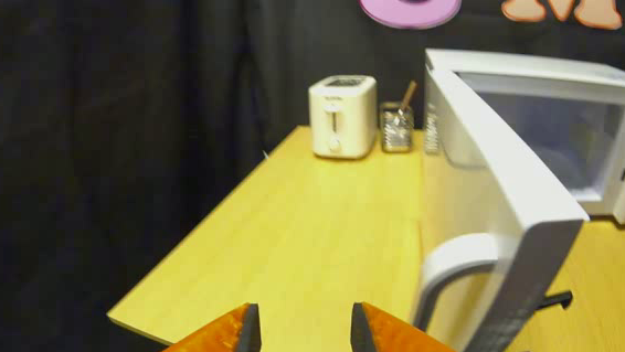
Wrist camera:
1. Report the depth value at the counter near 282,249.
Approximately 453 mm.
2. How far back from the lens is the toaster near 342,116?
Approximately 693 mm.
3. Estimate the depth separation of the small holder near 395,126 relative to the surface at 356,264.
Approximately 332 mm.
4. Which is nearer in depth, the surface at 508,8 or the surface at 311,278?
The surface at 311,278.
